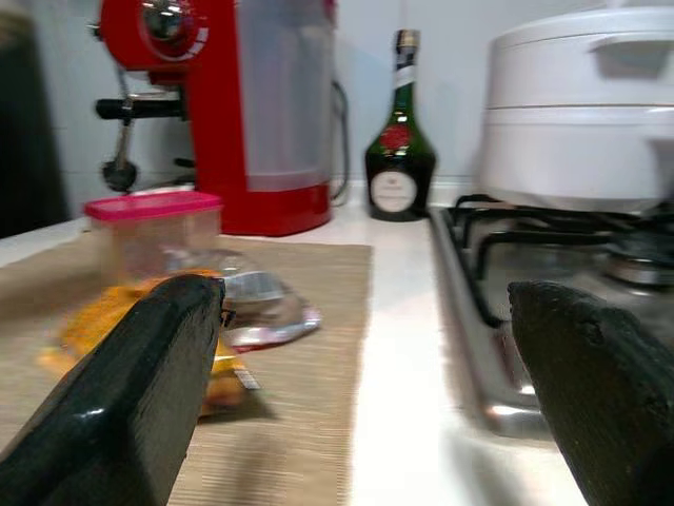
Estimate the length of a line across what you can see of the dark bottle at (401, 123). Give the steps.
True size ≈ 22.9 cm
Opposite edges: (401, 31), (401, 220)
Size in pixels = 220 - 31 = 189 px
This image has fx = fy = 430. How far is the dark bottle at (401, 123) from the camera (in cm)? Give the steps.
Depth = focal length · true size / size in pixels = 430 · 22.9 / 189 = 52.1 cm
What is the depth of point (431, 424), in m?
0.179
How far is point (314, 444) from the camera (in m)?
0.163
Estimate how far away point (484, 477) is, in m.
0.153
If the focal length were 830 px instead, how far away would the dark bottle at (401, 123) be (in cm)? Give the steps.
Depth = focal length · true size / size in pixels = 830 · 22.9 / 189 = 100.6 cm
